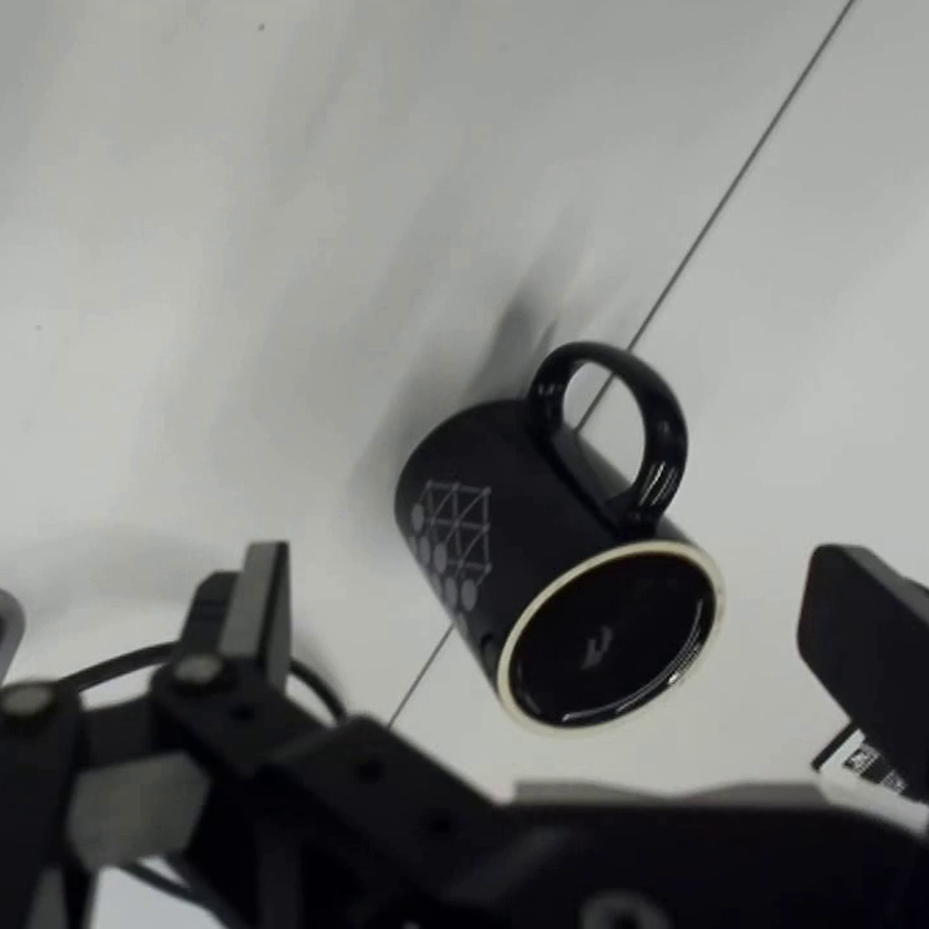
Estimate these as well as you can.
**Estimate the camera's range to the black mug near 529,550. Report lengths in centimeters.**
29.7cm

**The black mug near 529,550: how wide, in centimeters?**
8.7cm

